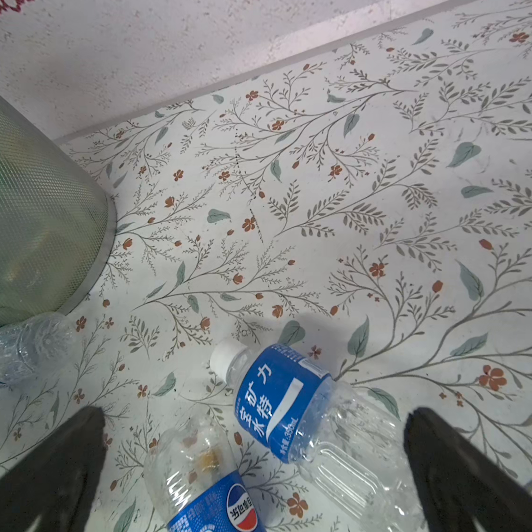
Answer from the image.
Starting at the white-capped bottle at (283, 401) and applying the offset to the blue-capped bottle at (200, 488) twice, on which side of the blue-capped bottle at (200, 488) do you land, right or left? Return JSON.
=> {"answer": "left"}
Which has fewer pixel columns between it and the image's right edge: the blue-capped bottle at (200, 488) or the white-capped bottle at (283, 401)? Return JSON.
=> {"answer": "the white-capped bottle"}
